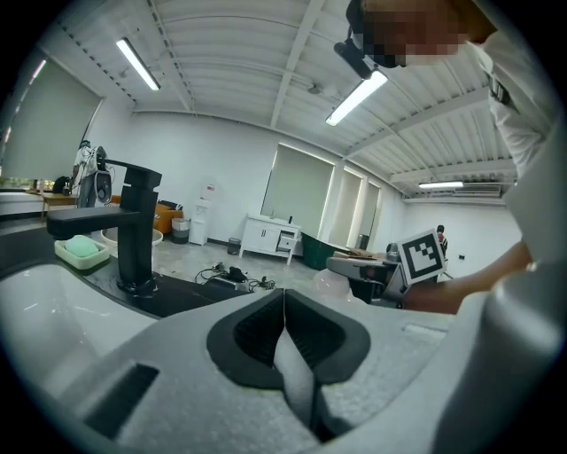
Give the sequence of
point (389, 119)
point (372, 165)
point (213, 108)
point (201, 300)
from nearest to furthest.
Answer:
1. point (201, 300)
2. point (389, 119)
3. point (213, 108)
4. point (372, 165)

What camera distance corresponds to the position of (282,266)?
2456 mm

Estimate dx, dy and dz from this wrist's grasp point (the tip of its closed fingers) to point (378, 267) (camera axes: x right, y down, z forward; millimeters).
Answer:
(136, 12, 64)

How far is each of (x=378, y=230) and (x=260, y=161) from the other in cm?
391.6

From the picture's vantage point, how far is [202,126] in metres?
2.33

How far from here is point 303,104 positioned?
1877 mm

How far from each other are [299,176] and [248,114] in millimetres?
1797

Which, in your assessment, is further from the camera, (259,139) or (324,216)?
(324,216)

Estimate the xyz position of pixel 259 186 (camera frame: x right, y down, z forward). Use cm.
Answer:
(-54.5, -82.6, 285.0)

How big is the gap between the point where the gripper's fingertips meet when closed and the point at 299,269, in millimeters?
2579

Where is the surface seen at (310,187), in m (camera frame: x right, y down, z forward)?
(0.651, -0.901, 3.184)

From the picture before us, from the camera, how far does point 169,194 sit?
2.34m

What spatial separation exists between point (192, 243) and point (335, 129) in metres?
3.67

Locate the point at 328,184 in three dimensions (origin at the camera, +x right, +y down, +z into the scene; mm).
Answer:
(1146, -1021, 3298)

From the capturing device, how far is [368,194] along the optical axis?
358.8 centimetres

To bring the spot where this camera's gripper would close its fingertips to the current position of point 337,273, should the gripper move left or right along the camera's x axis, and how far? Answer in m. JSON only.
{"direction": "right", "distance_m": 0.089}

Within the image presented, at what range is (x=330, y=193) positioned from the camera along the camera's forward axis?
3.27m

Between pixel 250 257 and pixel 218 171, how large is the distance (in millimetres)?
1919

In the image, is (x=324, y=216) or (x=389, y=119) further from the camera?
(x=324, y=216)

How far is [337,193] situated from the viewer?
130.03 inches

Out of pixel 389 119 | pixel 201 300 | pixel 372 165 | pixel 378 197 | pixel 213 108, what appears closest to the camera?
pixel 201 300

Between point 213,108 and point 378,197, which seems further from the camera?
point 378,197

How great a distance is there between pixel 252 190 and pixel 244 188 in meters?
0.18

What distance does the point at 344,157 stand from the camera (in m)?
3.01

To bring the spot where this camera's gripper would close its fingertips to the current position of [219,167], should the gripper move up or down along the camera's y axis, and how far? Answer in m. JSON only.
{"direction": "up", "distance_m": 1.272}

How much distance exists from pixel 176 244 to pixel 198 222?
1.846 feet

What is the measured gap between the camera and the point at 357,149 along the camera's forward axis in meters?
2.56
